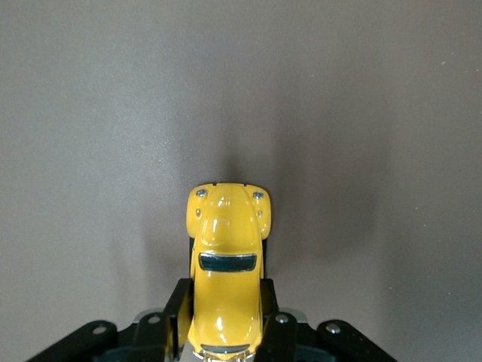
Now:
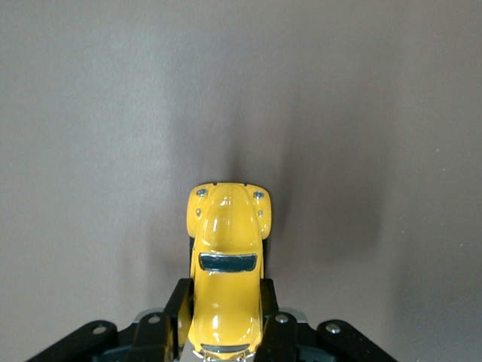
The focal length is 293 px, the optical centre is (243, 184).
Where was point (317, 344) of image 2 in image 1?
on the gripper
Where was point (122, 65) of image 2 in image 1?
[103, 165]
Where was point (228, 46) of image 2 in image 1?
[202, 136]
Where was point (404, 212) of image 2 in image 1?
[388, 271]
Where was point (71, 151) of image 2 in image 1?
[62, 250]
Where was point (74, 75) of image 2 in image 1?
[58, 179]
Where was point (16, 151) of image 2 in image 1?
[10, 256]
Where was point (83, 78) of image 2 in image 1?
[67, 181]
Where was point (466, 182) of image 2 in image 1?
[446, 237]
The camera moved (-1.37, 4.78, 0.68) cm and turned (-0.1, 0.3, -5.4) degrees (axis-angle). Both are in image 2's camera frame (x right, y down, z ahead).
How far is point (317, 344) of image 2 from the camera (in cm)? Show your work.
Same point in image 1: it moves with the camera, so can't triangulate
Depth by eye ≈ 10.8 cm
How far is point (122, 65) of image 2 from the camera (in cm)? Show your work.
Same point in image 1: (103, 165)
Lens distortion: small
With the camera's turn undone = (103, 165) rotated by (0.1, -0.3, 5.4) degrees = (104, 151)
Parallax in y = 151 - 65 = 86 px
Pixels from centre = 151 - 184 = -33 px
Depth = (focal length · move down - pixels from centre · move ahead) / parallax = (293 · 4.78 - (-33) · 0.68) / 86 = (1400.54 - (-22.44)) / 86 = 1422.98 / 86 = 16.5 cm
